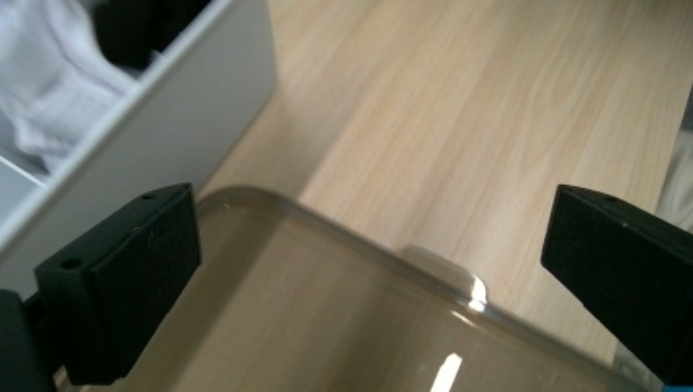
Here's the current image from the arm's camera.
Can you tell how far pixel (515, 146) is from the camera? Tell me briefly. Pixel (515, 146) is at a depth of 18.7 centimeters.
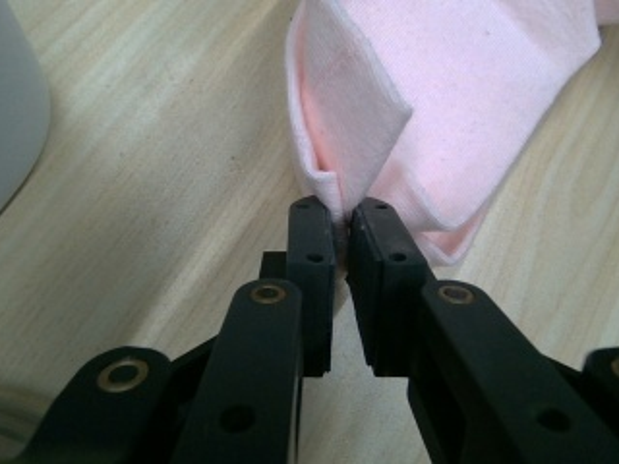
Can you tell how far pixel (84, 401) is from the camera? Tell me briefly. Pixel (84, 401) is at a depth of 5.1 centimeters.
